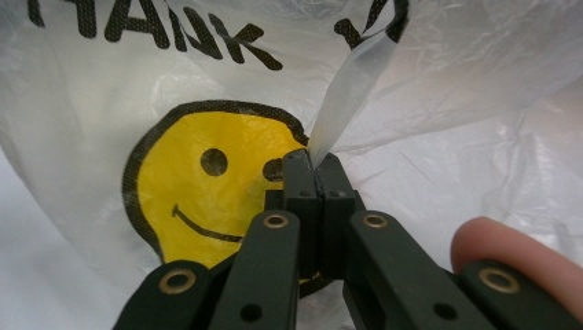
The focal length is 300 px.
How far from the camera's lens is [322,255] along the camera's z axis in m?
0.084

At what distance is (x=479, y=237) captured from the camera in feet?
0.234

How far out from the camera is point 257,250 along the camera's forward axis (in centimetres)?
6.4

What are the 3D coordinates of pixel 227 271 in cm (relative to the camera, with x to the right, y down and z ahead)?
(-1.4, 2.4, 6.7)

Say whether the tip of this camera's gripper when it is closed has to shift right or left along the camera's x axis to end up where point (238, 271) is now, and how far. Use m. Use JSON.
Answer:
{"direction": "left", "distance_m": 0.019}

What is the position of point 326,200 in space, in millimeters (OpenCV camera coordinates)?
(10, 10, 82)

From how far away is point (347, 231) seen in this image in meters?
0.076

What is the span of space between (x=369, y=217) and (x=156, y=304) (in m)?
0.051

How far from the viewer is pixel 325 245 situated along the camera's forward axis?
0.084 metres

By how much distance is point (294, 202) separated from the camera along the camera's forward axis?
0.083 metres

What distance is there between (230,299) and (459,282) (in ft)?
0.149

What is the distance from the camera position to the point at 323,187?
89 millimetres

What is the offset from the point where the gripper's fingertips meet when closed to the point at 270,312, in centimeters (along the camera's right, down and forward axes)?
(-1.2, 1.7, -6.4)

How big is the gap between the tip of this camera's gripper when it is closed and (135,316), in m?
0.074

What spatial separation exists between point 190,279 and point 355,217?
0.041 metres

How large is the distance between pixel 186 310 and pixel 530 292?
0.063 metres

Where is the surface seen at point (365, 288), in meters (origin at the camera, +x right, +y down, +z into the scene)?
(0.018, 0.030, 0.072)

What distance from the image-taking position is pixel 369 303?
70 millimetres

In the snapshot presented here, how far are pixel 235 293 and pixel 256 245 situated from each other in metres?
0.014

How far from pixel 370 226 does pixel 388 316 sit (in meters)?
0.022

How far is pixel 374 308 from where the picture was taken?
0.225 ft
